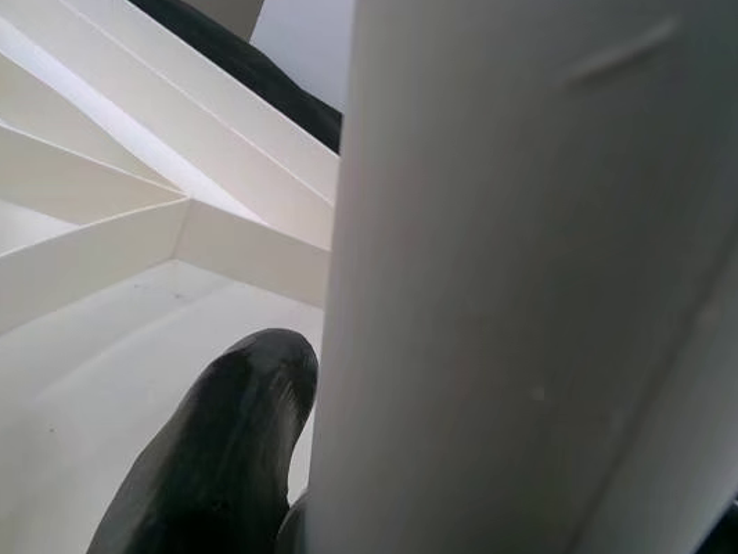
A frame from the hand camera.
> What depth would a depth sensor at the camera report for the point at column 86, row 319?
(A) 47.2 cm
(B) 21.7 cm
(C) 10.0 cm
(B) 21.7 cm
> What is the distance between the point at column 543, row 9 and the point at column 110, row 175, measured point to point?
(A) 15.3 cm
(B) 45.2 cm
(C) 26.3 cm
(C) 26.3 cm
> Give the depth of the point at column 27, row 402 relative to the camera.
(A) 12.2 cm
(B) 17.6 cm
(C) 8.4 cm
(B) 17.6 cm
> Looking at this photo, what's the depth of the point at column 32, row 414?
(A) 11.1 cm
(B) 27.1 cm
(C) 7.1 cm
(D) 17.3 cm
(D) 17.3 cm
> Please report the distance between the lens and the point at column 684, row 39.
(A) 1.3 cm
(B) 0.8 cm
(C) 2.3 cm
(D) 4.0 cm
(D) 4.0 cm
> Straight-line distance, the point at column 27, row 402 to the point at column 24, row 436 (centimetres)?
1.4 cm
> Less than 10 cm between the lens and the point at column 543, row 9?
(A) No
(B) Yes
(B) Yes
